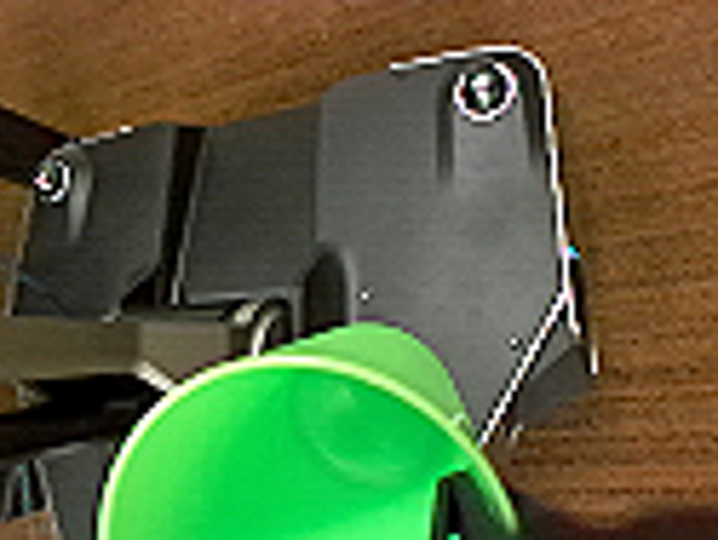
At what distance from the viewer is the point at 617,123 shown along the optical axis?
558 millimetres

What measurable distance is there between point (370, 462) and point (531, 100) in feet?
1.27

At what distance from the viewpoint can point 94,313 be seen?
60.2 centimetres

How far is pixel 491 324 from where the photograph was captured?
1.393 ft

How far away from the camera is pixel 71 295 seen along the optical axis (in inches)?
24.50

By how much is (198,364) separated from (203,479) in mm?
244

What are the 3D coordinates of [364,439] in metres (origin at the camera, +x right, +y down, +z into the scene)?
(0.002, 0.059, 0.182)

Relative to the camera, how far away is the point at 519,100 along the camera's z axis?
0.46 metres

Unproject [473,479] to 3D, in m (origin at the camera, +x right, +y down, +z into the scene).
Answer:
(0.027, 0.049, 0.119)

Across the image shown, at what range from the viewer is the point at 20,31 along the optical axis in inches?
41.46

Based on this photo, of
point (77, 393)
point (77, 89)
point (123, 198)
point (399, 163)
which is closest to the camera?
point (77, 393)

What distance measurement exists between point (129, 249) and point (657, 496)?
643 mm

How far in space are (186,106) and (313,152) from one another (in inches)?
15.06

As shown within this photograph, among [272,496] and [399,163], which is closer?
[272,496]

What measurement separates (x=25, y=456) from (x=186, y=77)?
2.343 ft

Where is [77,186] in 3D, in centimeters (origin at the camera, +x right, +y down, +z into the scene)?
(-34.4, -10.3, 66.3)

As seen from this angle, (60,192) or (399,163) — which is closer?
(399,163)

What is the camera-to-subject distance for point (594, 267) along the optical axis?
523 millimetres

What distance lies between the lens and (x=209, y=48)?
87.3 centimetres

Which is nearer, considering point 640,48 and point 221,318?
point 221,318

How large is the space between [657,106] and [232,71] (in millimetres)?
613

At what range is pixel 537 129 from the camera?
45.3 centimetres

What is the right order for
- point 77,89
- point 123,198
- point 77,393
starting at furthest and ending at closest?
point 77,89, point 123,198, point 77,393
